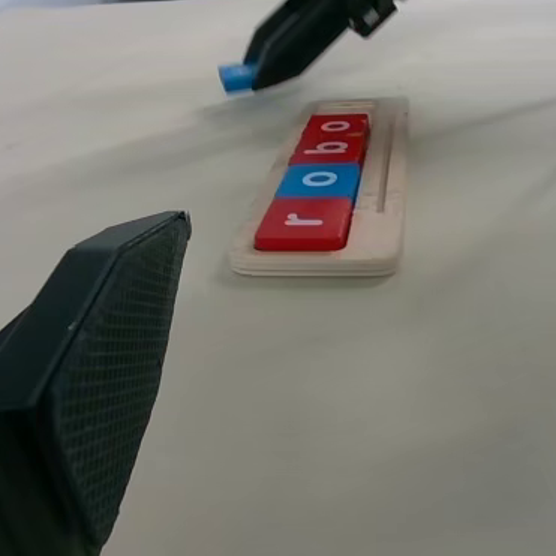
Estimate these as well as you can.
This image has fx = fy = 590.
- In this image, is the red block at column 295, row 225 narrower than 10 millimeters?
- No
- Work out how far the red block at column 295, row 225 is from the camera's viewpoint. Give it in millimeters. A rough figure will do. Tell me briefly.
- Somewhere near 229 millimeters.
